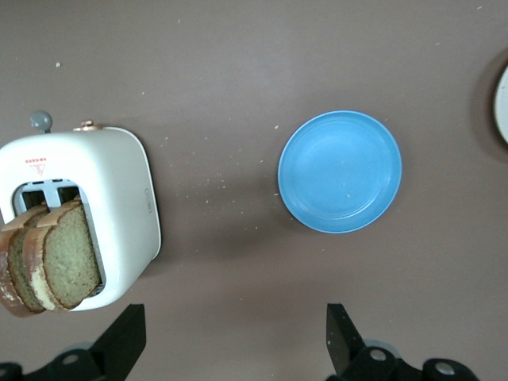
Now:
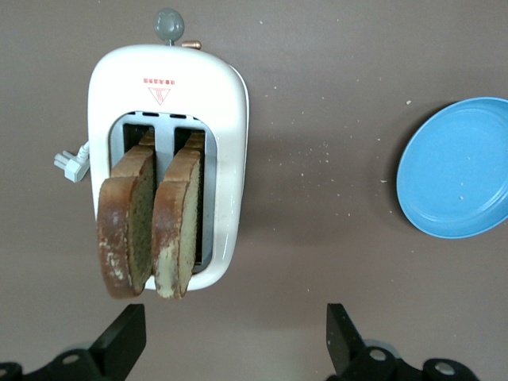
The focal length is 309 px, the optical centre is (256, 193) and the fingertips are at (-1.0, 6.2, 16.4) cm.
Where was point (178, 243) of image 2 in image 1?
[43, 268]
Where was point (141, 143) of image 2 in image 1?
[43, 203]
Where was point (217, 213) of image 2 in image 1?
[100, 244]
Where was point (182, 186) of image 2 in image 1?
[45, 228]
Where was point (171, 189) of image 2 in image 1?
[36, 232]
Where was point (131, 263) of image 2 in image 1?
[20, 288]
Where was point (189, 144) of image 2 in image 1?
[76, 197]
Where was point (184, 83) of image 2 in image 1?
[53, 158]
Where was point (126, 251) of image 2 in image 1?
[10, 279]
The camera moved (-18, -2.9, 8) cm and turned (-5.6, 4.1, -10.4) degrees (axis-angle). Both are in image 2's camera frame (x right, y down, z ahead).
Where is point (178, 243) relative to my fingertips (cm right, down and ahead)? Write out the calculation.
Match in image 1: (43, 268)
Lens distortion: small
Without the rotation = (43, 268) rotated by (5.6, -4.1, 10.4) degrees = (4, 197)
Shift in x = 4 - 178 = -174 px
Pixels from centre = 4 - 256 = -252 px
Depth = (focal length · move right - pixels from centre · move ahead) / shift = (309 · (-18) - (-252) · 8) / (-174) = (-5562 - (-2016)) / (-174) = -3546 / (-174) = 20.4 cm
Right of the camera = (x - centre x) · depth / focal length = (178 - 256) · 20.4 / 309 = -5.1 cm
Down from the camera = (y - centre y) · depth / focal length = (243 - 193) · 20.4 / 309 = 3.3 cm
From the fingertips = (right, down, depth) - fingertips = (-5.1, 3.3, 20.4) - (-1.0, 6.2, 16.4) = (-4.1, -2.9, 4.0) cm
Between the fingers? no
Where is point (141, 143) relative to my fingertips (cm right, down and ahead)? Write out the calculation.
Match in image 1: (43, 203)
Lens distortion: small
Without the rotation = (43, 203) rotated by (5.6, -4.1, 10.4) degrees = (11, 129)
Shift in x = 11 - 141 = -130 px
Pixels from centre = 11 - 256 = -245 px
Depth = (focal length · move right - pixels from centre · move ahead) / shift = (309 · (-18) - (-245) · 8) / (-130) = (-5562 - (-1960)) / (-130) = -3602 / (-130) = 27.7 cm
Right of the camera = (x - centre x) · depth / focal length = (141 - 256) · 27.7 / 309 = -10.3 cm
Down from the camera = (y - centre y) · depth / focal length = (143 - 193) · 27.7 / 309 = -4.5 cm
From the fingertips = (right, down, depth) - fingertips = (-10.3, -4.5, 27.7) - (-1.0, 6.2, 16.4) = (-9.3, -10.7, 11.3) cm
Between the fingers? no
